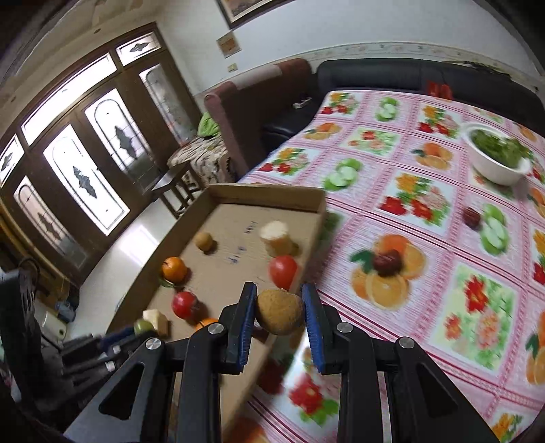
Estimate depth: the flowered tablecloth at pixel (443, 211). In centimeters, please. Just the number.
20.7
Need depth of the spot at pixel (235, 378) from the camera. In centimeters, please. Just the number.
16.0
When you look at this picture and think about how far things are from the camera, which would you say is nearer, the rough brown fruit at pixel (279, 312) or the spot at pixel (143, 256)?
rough brown fruit at pixel (279, 312)
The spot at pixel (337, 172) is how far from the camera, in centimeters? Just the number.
31.9
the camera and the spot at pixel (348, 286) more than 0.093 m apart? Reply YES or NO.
YES
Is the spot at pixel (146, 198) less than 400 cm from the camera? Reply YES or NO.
YES
